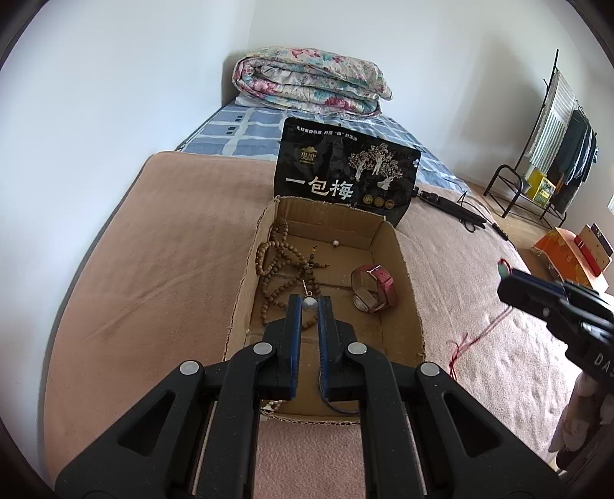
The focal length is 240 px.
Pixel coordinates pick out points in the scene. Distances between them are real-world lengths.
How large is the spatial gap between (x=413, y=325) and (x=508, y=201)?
2.485m

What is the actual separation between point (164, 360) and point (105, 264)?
0.561 feet

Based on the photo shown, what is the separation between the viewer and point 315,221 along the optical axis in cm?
33.8

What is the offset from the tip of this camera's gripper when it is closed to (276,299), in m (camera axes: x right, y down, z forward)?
(-0.036, 0.032, 0.138)

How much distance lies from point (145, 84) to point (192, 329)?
46.6cm

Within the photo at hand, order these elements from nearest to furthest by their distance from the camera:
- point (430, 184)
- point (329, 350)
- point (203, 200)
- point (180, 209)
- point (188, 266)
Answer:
point (329, 350), point (188, 266), point (180, 209), point (203, 200), point (430, 184)

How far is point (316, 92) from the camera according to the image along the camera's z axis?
36.67 inches

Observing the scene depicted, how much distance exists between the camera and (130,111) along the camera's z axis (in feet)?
0.976

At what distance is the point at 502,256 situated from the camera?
447 millimetres

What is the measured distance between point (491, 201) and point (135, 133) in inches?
93.79

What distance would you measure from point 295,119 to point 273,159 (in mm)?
234

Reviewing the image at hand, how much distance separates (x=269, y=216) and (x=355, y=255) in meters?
0.139

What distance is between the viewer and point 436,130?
1.521 metres

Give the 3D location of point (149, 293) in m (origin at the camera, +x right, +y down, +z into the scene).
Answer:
(-0.190, 0.062, 0.234)

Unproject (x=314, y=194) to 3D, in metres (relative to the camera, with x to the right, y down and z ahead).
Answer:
(0.011, -0.076, 0.378)

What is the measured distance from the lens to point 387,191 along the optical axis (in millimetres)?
383

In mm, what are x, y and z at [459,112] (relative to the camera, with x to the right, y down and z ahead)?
(1211, -1031, 1389)

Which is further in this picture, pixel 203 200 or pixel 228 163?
pixel 228 163

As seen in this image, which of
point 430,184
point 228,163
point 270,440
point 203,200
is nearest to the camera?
point 270,440

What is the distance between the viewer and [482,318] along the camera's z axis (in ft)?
0.988

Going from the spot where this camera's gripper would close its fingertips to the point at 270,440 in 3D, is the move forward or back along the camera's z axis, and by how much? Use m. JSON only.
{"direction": "forward", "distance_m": 0.028}

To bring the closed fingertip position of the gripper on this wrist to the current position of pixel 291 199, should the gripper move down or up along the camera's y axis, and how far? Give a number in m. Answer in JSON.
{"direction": "up", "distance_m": 0.092}

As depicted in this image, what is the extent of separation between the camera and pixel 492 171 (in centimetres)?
175.9

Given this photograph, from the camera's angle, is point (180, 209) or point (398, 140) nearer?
point (180, 209)

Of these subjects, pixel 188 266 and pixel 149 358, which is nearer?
pixel 149 358

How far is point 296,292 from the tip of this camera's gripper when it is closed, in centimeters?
15.2

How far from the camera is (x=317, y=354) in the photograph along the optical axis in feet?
0.745
